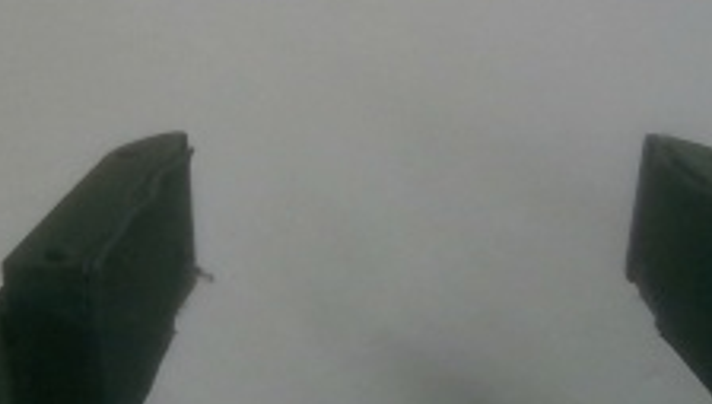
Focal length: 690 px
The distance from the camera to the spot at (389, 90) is 18.8 centimeters.
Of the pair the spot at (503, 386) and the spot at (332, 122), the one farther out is the spot at (332, 122).
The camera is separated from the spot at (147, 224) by 8.0 centimeters.
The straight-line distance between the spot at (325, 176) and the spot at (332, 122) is 1.8 centimeters.
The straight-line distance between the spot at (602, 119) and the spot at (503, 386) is 7.6 centimeters.
